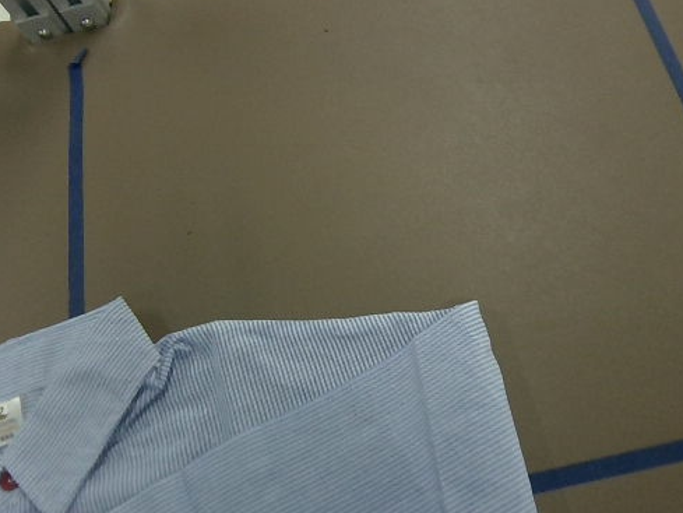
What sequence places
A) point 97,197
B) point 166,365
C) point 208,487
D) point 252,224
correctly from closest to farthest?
point 208,487 < point 166,365 < point 252,224 < point 97,197

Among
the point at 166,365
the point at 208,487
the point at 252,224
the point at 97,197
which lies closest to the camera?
the point at 208,487

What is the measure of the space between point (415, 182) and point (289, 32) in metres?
0.156

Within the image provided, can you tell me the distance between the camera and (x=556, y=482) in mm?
320

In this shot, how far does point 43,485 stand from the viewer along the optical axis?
35.7 cm

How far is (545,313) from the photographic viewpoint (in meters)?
0.354

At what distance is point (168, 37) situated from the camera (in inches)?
19.02

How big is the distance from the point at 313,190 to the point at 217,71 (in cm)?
12.5

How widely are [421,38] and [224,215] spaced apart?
18.3cm

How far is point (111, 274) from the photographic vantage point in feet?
1.348

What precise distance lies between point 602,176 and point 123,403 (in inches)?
12.07

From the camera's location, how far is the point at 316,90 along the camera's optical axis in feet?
1.449

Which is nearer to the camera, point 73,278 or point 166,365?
point 166,365

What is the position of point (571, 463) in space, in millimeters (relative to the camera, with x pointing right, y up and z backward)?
(117, -105, -322)

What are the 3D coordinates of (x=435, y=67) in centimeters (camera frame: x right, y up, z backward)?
(6.3, 12.7, -43.2)

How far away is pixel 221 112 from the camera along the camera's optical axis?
1.467 feet

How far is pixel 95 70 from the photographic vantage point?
18.97 inches

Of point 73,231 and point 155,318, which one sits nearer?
point 155,318

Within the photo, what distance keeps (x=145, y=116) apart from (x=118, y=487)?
0.244m

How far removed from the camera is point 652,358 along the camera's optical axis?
33.4 centimetres

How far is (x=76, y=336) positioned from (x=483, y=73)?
0.305 meters

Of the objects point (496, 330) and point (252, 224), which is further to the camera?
point (252, 224)

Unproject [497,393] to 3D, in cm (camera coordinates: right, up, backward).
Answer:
(8.3, -7.2, -33.7)
